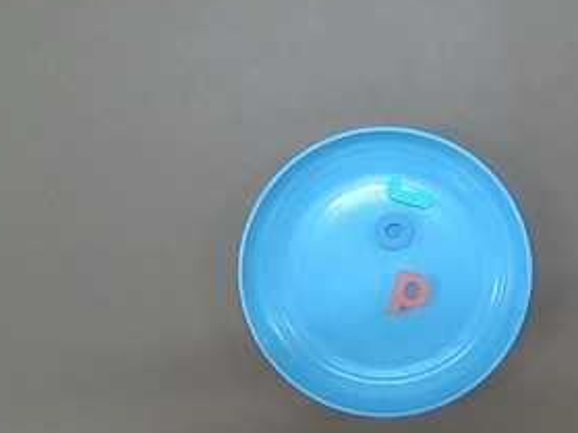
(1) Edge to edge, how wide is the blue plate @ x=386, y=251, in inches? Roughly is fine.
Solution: roughly 8 inches
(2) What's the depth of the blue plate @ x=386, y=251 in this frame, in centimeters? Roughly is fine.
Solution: Close to 56 centimeters.
